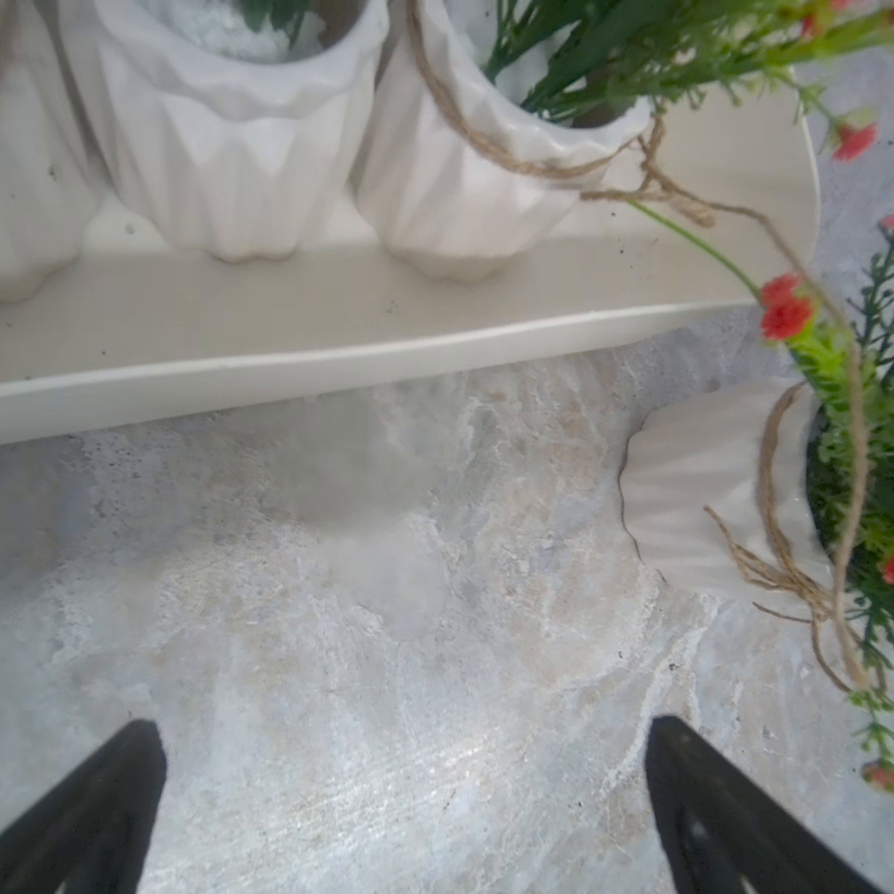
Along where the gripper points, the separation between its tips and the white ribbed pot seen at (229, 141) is 9 centimetres.
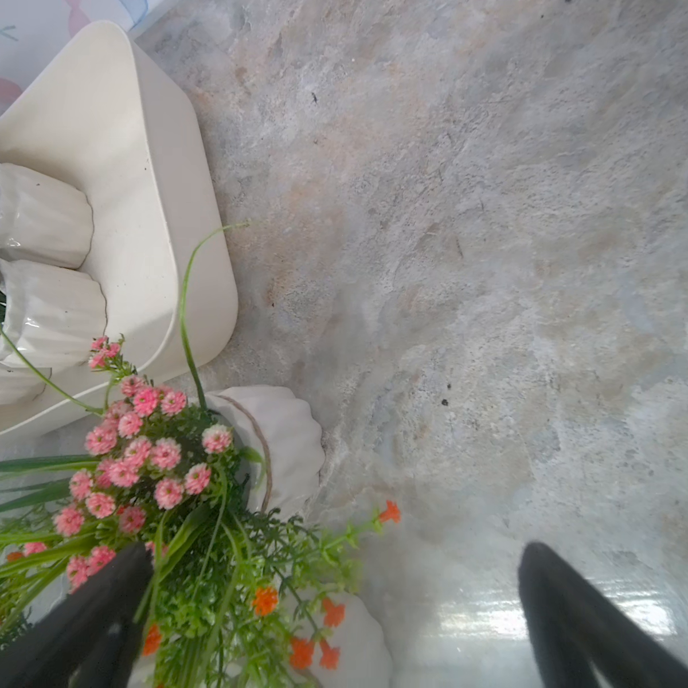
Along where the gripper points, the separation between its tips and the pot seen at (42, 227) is 30 centimetres.
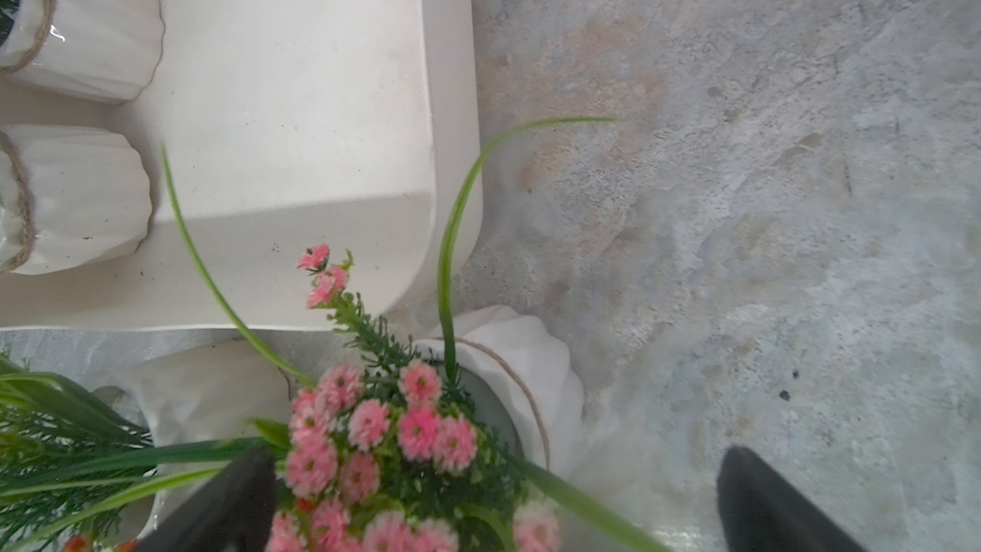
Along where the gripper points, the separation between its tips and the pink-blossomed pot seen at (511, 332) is 10 centimetres.
